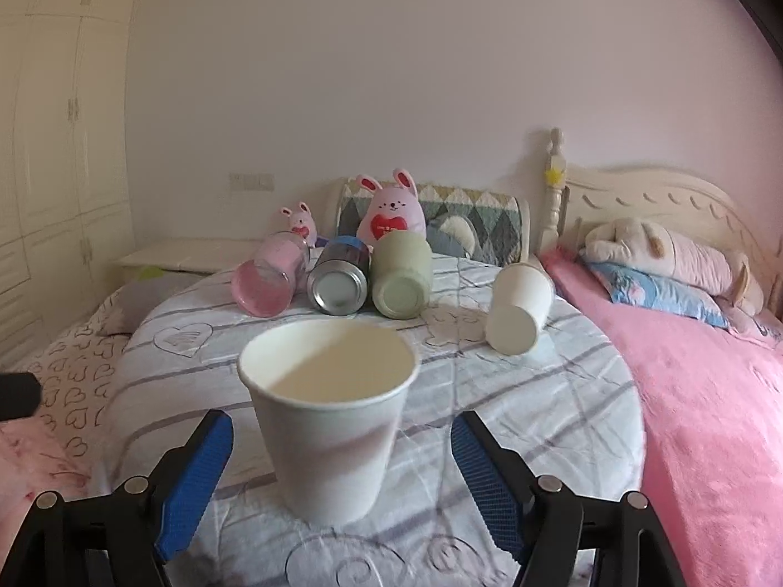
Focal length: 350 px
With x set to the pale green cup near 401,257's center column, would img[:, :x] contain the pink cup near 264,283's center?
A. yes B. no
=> A
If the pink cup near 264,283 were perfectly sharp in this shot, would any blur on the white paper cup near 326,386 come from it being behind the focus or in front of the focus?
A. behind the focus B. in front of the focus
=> B
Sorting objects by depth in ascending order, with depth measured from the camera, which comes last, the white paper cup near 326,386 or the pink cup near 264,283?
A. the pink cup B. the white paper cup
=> A
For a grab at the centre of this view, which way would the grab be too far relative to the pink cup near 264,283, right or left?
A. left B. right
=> B
